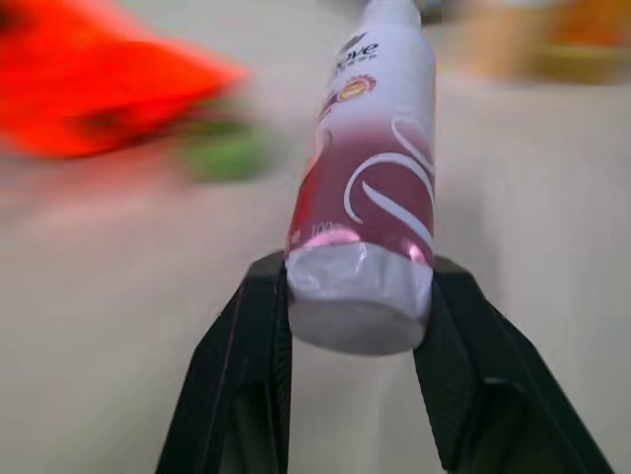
Operator: So how far is the point at column 260, row 274 from the point at column 370, row 346 in centimetres? Leave out the unit.
Robot: 2.6
Operator: What is the distance between the camera and the point at column 411, row 201 in centimetres? Leave out the unit.
Robot: 8.2
Operator: Length of the straight line joining the point at column 311, row 184 and the point at column 367, row 178 in centimetres? Leave out the unit.
Robot: 1.5
Operator: Find which of the point at column 278, row 302 and the point at column 311, row 184 lies farther from the camera.
Robot: point at column 311, row 184
Operator: I'm wondering how far the point at column 278, row 302 is from the point at column 411, row 201. In centimetres, please. Leave out the unit.
Robot: 3.6
